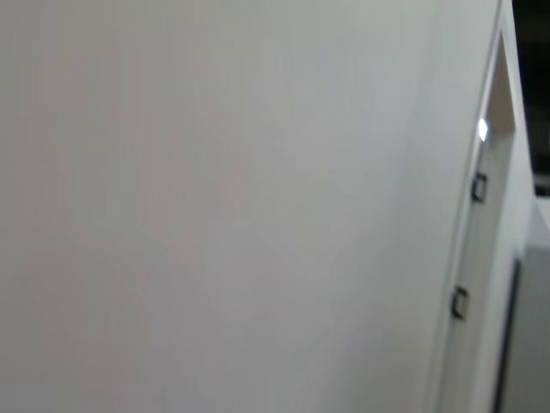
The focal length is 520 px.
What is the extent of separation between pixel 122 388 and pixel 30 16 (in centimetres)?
26.4

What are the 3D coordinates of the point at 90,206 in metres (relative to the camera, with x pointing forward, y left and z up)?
(0.353, 0.119, 0.002)

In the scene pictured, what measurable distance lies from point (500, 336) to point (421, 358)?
0.958 metres

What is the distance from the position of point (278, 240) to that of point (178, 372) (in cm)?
18.0

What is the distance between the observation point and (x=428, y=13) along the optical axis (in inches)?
34.03

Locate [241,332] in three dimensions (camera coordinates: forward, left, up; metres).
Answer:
(0.531, 0.027, -0.125)

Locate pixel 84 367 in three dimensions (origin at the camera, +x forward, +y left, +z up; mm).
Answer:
(365, 127, -109)

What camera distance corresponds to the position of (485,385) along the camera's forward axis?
1.755m

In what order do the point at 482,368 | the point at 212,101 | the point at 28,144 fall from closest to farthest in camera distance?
the point at 28,144 < the point at 212,101 < the point at 482,368

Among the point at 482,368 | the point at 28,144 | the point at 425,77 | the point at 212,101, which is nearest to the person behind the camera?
the point at 28,144

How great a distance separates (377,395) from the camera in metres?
0.900

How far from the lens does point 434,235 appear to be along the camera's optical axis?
1069 millimetres

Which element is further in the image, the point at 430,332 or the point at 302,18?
the point at 430,332

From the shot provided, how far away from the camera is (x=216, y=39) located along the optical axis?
434 mm

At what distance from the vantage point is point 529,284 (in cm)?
209.9

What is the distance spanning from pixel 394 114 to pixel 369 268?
23.7cm

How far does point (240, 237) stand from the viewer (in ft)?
1.657

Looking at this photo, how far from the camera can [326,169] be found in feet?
2.103

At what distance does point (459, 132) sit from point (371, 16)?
52.6 cm

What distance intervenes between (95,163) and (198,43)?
0.440 feet

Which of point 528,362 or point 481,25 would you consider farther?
point 528,362

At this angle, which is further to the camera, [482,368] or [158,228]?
[482,368]

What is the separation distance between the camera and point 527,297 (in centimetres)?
208.0
